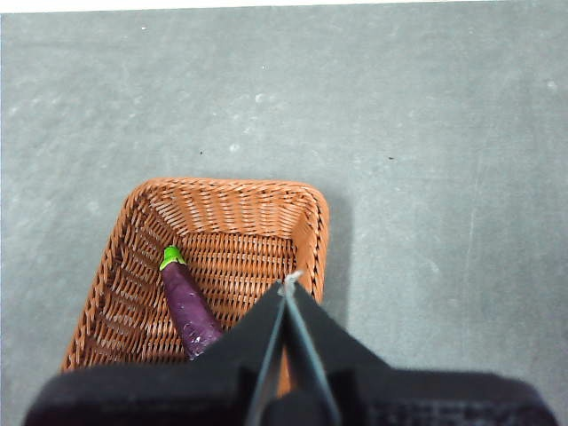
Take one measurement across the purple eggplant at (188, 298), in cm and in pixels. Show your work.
Actual size ≈ 2.9 cm
Opposite edges: (169, 308), (201, 292)
Size in pixels = √((201 − 169)² + (308 − 292)²) = 36 px
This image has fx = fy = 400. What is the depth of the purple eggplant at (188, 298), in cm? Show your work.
Distance from the camera = focal length × actual size ÷ size in pixels = 400 × 2.9 ÷ 36 = 32.2 cm
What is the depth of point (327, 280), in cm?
38.4
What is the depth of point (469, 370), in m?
0.33
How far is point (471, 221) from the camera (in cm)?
39.7
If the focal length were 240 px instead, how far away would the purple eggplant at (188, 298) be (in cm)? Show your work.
Distance from the camera = focal length × actual size ÷ size in pixels = 240 × 2.9 ÷ 36 = 19.3 cm
